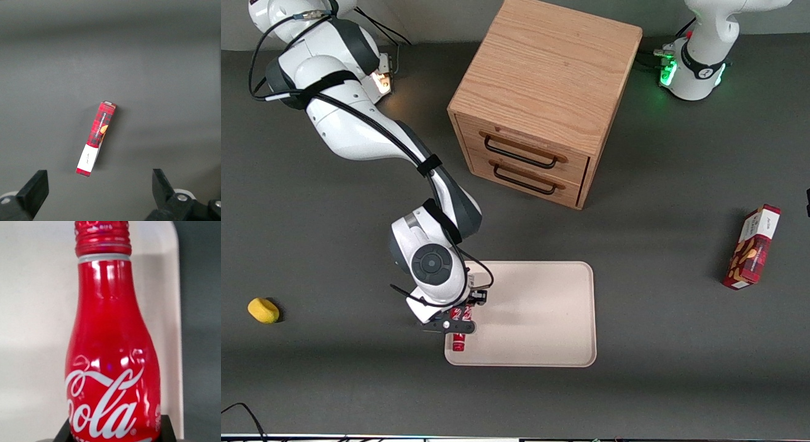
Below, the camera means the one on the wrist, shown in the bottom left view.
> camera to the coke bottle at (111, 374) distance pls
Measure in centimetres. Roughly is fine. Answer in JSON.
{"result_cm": 11}
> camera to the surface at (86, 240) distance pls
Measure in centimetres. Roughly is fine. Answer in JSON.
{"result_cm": 11}
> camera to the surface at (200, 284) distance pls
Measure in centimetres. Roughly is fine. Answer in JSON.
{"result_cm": 18}
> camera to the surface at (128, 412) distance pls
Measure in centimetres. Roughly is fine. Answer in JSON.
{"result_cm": 11}
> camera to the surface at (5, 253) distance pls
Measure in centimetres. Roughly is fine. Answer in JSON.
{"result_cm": 18}
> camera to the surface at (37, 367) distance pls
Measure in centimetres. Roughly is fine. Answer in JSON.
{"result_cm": 19}
